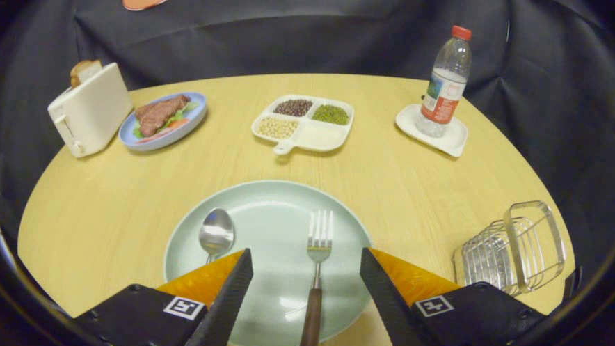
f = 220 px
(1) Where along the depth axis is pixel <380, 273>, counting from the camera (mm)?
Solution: Around 110 mm
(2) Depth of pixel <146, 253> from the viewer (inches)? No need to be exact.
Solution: Around 8 in
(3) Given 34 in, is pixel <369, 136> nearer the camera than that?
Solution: Yes
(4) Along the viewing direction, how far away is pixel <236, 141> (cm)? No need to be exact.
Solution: Around 37 cm
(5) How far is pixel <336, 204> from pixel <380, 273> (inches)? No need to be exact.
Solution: Around 5 in
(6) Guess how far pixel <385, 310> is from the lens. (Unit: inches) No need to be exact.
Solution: Around 3 in
